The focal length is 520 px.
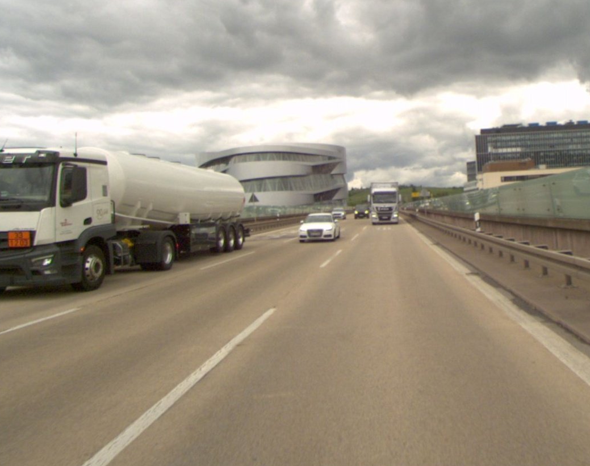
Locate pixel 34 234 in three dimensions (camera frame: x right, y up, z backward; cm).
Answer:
(-478, 0, -1089)

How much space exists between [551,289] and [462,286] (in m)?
1.96

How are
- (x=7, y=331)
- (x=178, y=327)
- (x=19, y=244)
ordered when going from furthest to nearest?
(x=19, y=244) > (x=7, y=331) > (x=178, y=327)

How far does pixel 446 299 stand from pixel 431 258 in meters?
7.11

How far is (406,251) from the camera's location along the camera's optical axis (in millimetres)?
18433

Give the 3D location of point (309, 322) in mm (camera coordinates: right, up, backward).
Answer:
(304, -1351, -8023)

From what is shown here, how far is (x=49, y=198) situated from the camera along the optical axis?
13.1 meters

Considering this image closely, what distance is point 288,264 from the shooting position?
16.5 meters

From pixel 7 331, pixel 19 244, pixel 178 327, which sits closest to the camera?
pixel 178 327

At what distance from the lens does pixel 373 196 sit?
45625 mm

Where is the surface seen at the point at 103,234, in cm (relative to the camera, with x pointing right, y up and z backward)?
(-404, -1, -1236)

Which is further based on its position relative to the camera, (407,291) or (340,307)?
(407,291)

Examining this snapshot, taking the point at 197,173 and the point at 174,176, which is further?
the point at 197,173

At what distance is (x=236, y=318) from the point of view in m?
8.70

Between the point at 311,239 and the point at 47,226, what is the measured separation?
15536mm

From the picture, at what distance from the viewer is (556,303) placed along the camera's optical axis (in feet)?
24.8

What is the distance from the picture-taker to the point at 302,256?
1902 centimetres

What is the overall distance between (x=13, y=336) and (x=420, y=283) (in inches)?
280

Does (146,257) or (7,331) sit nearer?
(7,331)

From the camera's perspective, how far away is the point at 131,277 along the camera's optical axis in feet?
50.2

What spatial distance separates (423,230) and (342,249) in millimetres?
12798

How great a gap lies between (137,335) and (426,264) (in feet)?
29.1

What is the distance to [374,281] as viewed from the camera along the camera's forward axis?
1180cm
